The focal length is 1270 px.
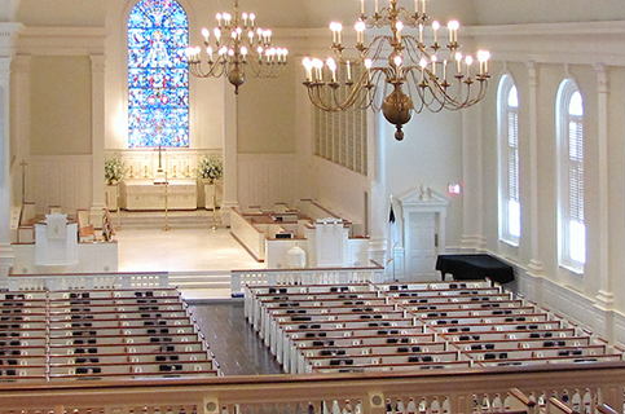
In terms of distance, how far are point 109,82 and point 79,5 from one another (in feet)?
8.94

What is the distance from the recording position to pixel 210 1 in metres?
31.0

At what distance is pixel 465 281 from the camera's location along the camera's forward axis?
21869mm

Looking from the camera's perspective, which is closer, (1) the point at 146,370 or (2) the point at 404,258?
(1) the point at 146,370

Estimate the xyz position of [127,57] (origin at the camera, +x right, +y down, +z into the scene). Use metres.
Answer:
(-4.55, -3.67, 31.34)

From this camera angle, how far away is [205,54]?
31.2 m

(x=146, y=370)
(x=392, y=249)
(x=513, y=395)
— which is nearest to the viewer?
(x=513, y=395)

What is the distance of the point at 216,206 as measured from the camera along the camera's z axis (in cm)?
3116

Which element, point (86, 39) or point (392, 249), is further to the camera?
point (86, 39)

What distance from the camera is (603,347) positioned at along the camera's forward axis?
47.5 feet

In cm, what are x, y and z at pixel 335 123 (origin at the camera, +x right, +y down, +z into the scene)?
(52, -187, 2870)

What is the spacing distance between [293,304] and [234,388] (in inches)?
391

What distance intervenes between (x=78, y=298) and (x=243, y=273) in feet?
17.8

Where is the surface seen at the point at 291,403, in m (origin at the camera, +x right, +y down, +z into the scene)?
(-0.14, 1.37, 8.82)

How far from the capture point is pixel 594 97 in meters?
19.6

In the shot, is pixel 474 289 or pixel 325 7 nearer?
pixel 474 289

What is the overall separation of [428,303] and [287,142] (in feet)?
45.4

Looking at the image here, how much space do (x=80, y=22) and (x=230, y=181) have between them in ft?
17.0

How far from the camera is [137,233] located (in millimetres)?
29404

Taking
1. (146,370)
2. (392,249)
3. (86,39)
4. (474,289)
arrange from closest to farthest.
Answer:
(146,370), (474,289), (392,249), (86,39)

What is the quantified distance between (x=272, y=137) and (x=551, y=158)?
36.4 feet

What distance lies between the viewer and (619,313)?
19.0m

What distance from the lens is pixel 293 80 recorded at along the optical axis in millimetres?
31340
